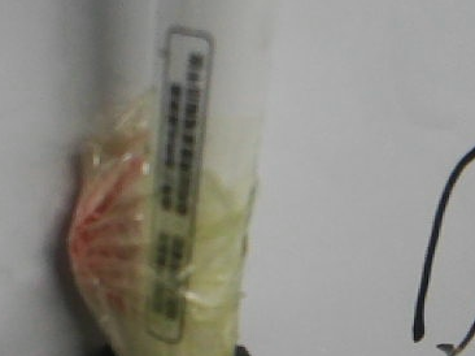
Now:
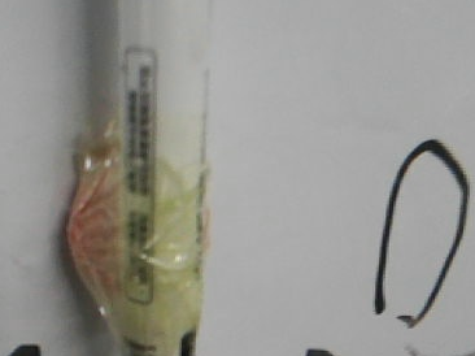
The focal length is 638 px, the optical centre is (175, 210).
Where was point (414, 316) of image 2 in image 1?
[455, 345]
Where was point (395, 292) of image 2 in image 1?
[436, 317]
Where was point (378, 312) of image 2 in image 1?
[416, 340]
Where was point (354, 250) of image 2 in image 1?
[394, 265]
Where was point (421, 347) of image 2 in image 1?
out of view
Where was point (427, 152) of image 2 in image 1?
out of view
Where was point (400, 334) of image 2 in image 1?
out of view
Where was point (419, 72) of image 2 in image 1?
out of view
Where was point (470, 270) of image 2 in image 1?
out of view
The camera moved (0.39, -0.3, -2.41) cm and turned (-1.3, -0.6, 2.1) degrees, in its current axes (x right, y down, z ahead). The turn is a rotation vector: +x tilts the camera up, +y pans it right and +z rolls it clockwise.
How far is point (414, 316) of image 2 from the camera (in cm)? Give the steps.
In image 1: (455, 345)
Lens distortion: small
Without the rotation = (455, 345) rotated by (1.3, 0.6, -2.1) degrees = (466, 320)
Shift in x = 466 − 414 = 52 px
Pixels from centre = 466 − 175 = 291 px
Depth = (focal length × move right − pixels from centre × move ahead) / shift = (638 × 0.39 − 291 × (-2.41)) / 52 = (248.82 − (-701.31)) / 52 = 950.13 / 52 = 18.3 cm
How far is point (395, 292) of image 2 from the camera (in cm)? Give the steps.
In image 1: (436, 317)
Lens distortion: small
Without the rotation = (436, 317) rotated by (1.3, 0.6, -2.1) degrees = (446, 293)
Shift in x = 446 − 395 = 51 px
Pixels from centre = 446 − 175 = 271 px
Depth = (focal length × move right − pixels from centre × move ahead) / shift = (638 × 0.39 − 271 × (-2.41)) / 51 = (248.82 − (-653.11)) / 51 = 901.93 / 51 = 17.7 cm
